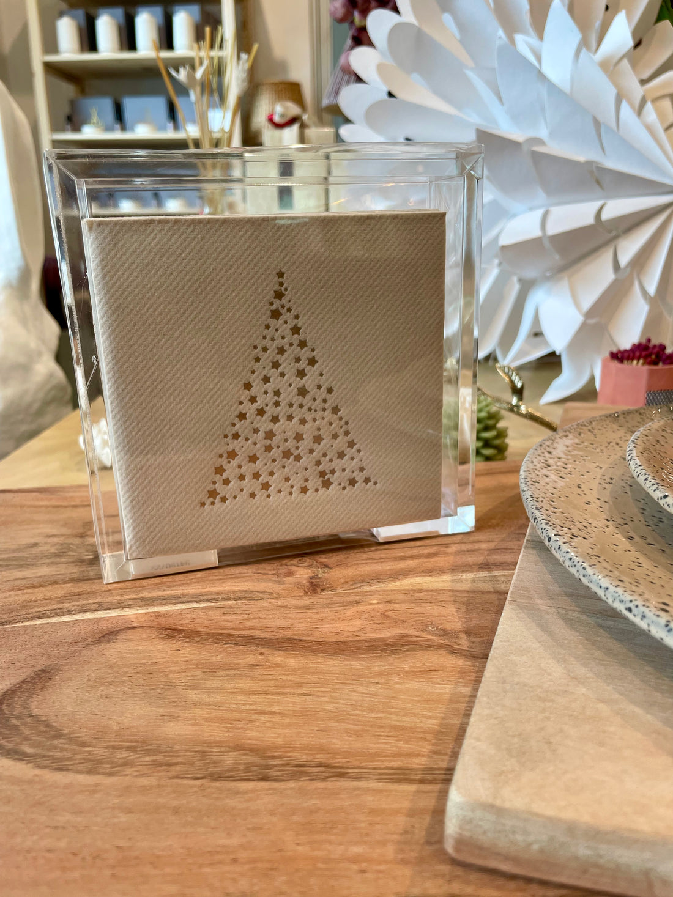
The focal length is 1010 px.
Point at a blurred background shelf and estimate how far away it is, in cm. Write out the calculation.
Location: (111, 63)
Edge pixels: (44, 66), (193, 59)
Span in the image = sqrt((193 - 44)^2 + (66 - 59)^2) = 149 px
Physical span: about 58.0 cm
Distance = focal length * physical span / span in the image = 1010 * 58.0 / 149 = 393.2 cm
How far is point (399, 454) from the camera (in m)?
1.015
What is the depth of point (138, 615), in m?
0.929
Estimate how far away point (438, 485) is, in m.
1.033
